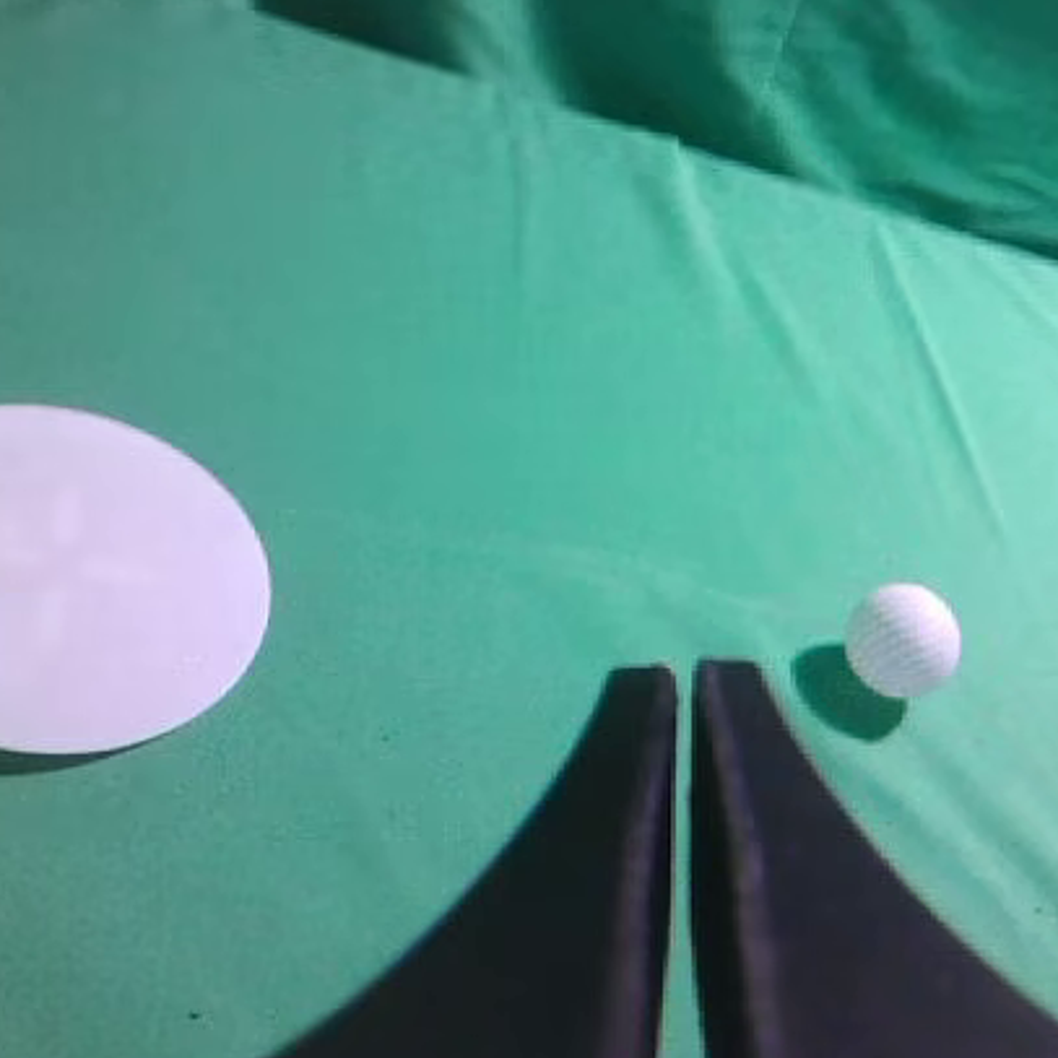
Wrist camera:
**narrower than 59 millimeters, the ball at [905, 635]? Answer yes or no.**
yes

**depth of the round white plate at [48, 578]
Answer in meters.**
0.355

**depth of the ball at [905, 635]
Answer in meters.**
0.435

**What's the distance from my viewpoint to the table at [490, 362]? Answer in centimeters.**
51.6

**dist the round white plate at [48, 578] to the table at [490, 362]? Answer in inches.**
7.9

